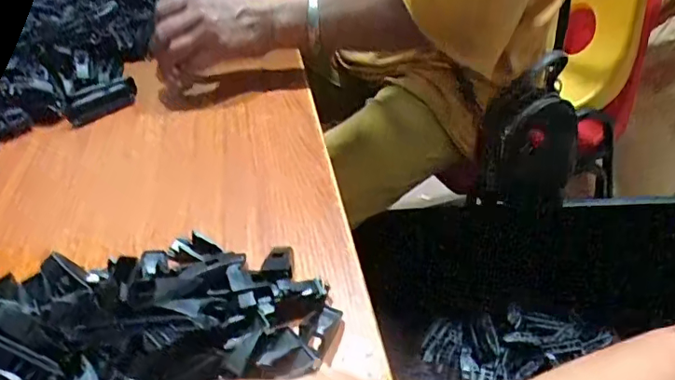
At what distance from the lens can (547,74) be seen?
769 millimetres

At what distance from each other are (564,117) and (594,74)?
270 millimetres

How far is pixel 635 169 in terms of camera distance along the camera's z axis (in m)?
1.050

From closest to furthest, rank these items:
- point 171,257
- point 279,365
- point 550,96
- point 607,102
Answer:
point 279,365 < point 171,257 < point 550,96 < point 607,102

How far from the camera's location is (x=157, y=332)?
28.2 cm

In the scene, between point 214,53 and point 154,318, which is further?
point 214,53

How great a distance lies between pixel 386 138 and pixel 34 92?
1.326 ft

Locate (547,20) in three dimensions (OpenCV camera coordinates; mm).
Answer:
(285, -231, 705)

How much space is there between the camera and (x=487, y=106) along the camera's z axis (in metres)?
0.700

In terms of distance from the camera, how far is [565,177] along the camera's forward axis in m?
0.818

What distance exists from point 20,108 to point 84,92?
0.064m

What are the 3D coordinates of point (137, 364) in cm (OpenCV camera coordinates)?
(-10.4, 9.1, 27.1)

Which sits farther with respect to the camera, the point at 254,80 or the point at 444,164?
the point at 444,164

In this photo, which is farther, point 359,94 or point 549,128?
point 359,94

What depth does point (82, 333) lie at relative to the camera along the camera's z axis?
28.1 centimetres

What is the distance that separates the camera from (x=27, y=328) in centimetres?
27.8

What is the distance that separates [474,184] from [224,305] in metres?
0.565

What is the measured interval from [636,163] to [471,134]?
541 millimetres

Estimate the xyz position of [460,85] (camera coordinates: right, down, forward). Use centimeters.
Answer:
(15.7, -13.4, 66.3)

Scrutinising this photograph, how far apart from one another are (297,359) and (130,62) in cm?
52.2

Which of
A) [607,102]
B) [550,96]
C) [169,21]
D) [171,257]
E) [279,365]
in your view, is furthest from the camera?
[607,102]

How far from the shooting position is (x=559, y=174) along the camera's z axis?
79.9 centimetres

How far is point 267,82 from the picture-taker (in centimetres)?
61.4
